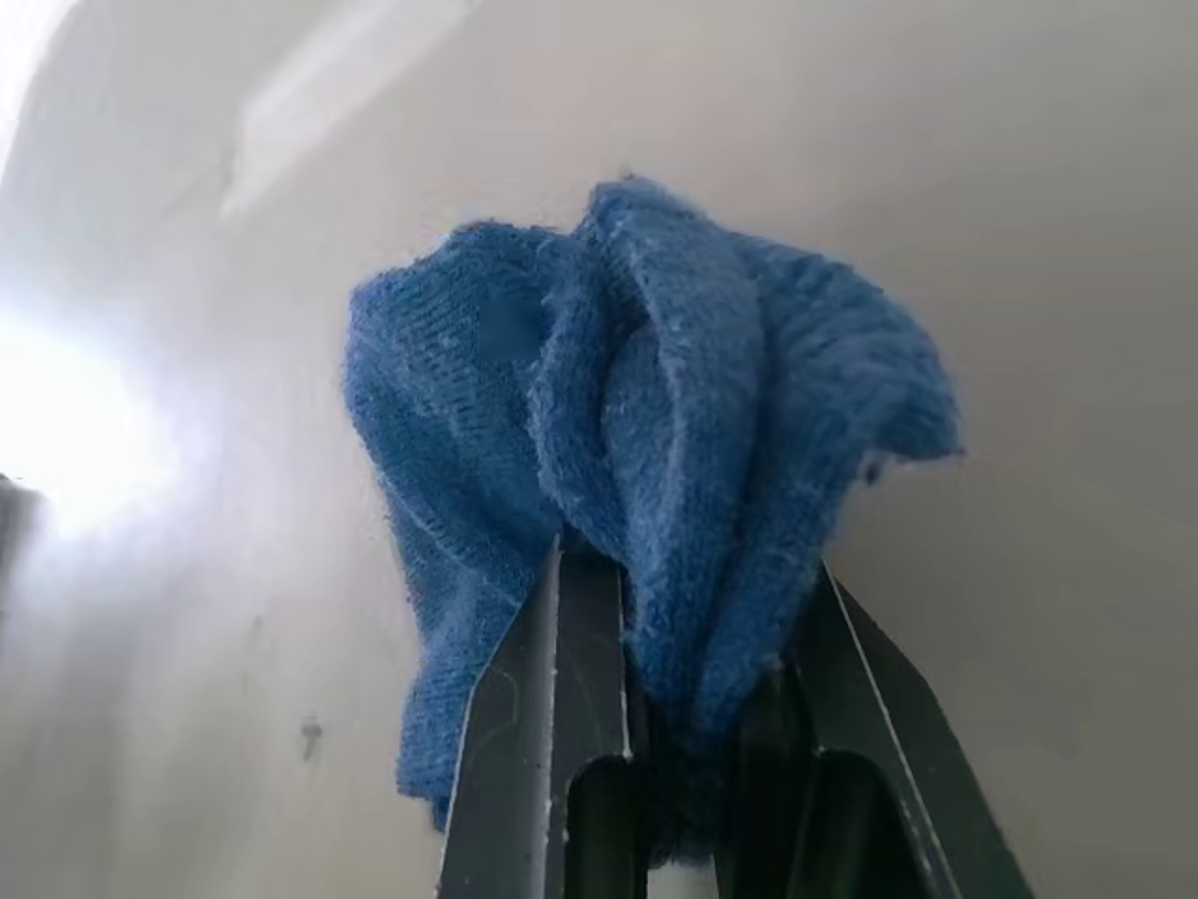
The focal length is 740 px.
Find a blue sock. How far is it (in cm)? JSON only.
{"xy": [637, 471], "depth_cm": 7.0}
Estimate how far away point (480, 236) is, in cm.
9.2
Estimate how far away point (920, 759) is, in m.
0.058
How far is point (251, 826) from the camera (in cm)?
17.3
